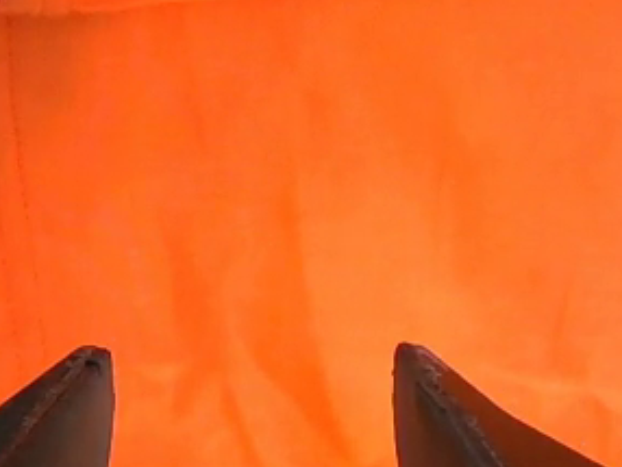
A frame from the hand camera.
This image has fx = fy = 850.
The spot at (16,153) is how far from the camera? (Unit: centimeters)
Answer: about 19.2 cm
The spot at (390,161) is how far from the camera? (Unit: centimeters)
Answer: about 22.4 cm
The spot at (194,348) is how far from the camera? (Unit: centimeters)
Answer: about 22.9 cm
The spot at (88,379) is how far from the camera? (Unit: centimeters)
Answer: about 12.4 cm
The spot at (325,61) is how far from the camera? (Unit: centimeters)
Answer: about 20.5 cm
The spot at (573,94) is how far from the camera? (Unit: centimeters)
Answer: about 23.1 cm
